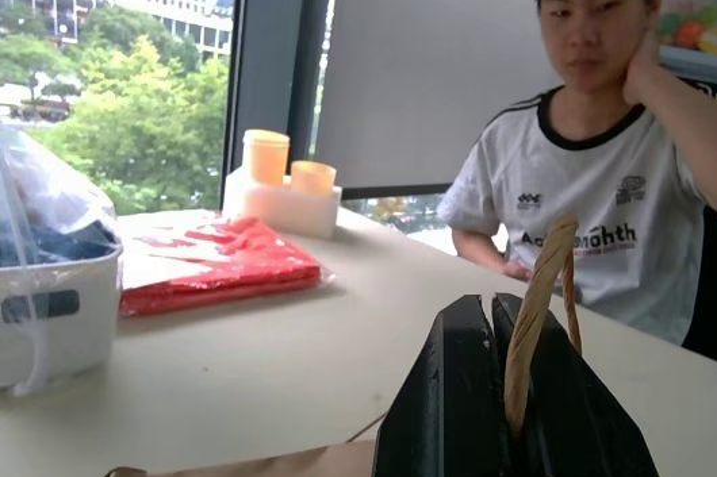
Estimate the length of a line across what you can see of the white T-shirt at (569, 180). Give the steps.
Real size ~ 40.8 cm
Edge pixels: (485, 131), (699, 257)
Size in the image = sqrt((699 - 485)**2 + (257 - 131)**2) = 248 px
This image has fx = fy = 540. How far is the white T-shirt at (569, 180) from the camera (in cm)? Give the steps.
Depth = focal length * real size / size in the image = 540 * 40.8 / 248 = 88.8 cm
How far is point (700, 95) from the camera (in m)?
0.695
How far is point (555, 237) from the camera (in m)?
0.079
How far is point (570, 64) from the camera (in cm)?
76.4
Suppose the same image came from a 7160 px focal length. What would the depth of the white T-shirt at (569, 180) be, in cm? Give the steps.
Depth = focal length * real size / size in the image = 7160 * 40.8 / 248 = 1177.9 cm
